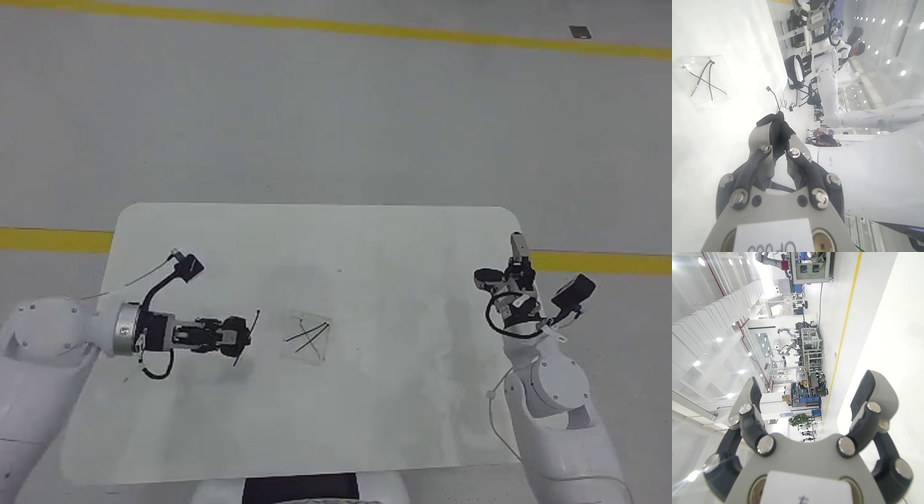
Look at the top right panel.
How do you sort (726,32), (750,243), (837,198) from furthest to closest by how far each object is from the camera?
(726,32)
(837,198)
(750,243)

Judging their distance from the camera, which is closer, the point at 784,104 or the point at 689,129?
the point at 689,129

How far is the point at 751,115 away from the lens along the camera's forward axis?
0.367 meters

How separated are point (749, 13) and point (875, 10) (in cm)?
710.7

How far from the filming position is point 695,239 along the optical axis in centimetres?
18.5

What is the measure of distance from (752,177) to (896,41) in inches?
259.09

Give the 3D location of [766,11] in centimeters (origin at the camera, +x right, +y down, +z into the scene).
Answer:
(-15.2, -54.7, 48.6)

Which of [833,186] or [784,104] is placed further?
[784,104]

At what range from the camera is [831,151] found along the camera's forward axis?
39.4 cm

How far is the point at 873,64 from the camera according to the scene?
5.435 metres

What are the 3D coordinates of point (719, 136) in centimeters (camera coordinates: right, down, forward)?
(-20.0, 2.7, 24.4)

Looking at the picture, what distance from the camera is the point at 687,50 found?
0.184 metres

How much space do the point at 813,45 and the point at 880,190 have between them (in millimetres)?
484

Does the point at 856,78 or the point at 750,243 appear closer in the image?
the point at 750,243

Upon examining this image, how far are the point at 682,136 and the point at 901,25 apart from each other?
6.655 metres

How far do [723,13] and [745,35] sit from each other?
8.8cm

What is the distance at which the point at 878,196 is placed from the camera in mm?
289

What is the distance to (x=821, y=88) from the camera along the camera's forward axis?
1.622ft

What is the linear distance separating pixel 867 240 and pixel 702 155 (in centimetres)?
524.2

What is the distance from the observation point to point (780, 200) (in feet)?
0.193

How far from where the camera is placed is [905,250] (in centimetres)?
318.3

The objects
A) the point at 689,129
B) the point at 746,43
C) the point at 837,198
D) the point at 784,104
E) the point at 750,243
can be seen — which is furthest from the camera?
the point at 784,104

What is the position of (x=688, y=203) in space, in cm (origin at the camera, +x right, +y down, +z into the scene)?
(-21.2, 14.9, 17.6)
